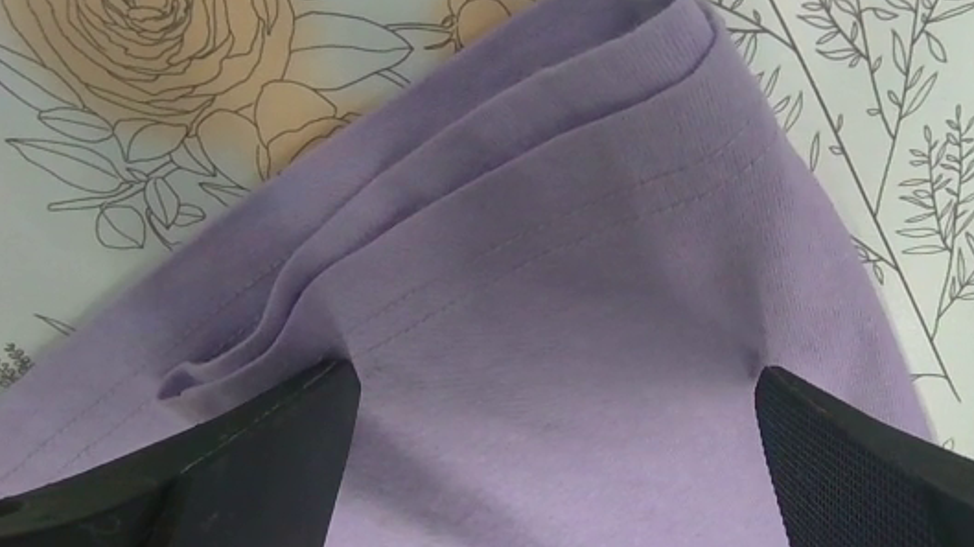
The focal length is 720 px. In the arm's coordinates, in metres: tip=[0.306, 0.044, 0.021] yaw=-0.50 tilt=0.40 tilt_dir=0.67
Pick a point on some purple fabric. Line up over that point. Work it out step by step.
Purple fabric: at (560, 253)
Where the gripper would land: (545, 367)
Gap right in the picture: about 0.003 m
Gap up in the picture: about 0.026 m
Picture right, in the arm's axes = (cos(yaw), sin(yaw)) = (cos(-0.50), sin(-0.50)) = (0.878, -0.479)
Picture up, in the arm's axes = (-sin(yaw), cos(yaw)) = (0.479, 0.878)
Move = gap right * picture right + gap up * picture up = 0.003 * (0.878, -0.479) + 0.026 * (0.479, 0.878) = (0.015, 0.021) m
New position = tip + move = (0.306, 0.044) + (0.015, 0.021) = (0.321, 0.065) m
Length of the move = sqrt(0.015^2 + 0.021^2) = 0.026 m
Lined up to begin with (within 0.02 m)? 0.026 >= 0.02, so no
